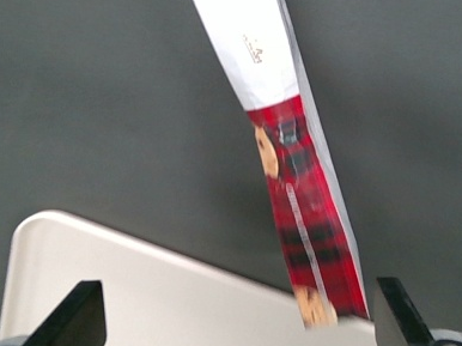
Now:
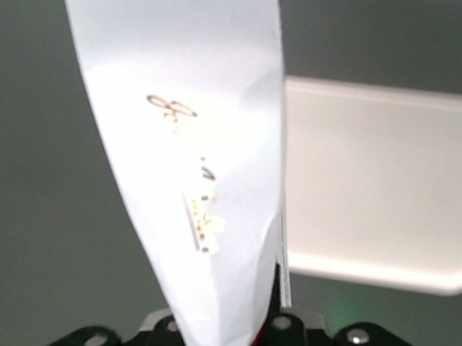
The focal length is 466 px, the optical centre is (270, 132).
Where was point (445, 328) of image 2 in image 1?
out of view
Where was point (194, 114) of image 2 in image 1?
moved
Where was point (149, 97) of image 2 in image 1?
moved
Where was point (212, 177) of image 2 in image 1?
moved
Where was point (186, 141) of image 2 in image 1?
moved
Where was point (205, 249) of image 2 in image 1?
moved
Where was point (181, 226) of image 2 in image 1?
moved
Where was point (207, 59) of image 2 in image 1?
moved
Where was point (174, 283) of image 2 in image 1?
moved
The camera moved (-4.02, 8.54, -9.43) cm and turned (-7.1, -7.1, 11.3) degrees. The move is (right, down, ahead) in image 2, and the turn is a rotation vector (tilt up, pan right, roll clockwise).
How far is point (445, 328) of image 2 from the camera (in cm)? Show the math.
In image 1: out of view, so can't triangulate
Depth by eye ≈ 60.0 cm
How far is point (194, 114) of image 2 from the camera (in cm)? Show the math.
In image 1: it moved, so can't triangulate
Depth by eye ≈ 9.4 cm
